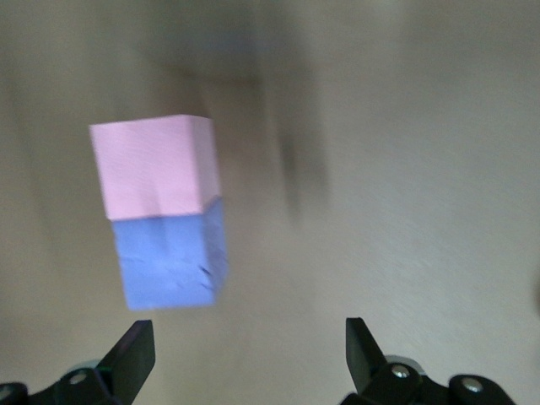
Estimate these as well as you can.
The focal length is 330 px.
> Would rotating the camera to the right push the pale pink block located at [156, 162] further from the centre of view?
yes
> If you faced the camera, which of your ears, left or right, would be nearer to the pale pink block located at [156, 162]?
right
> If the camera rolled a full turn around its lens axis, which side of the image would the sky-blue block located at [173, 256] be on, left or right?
left
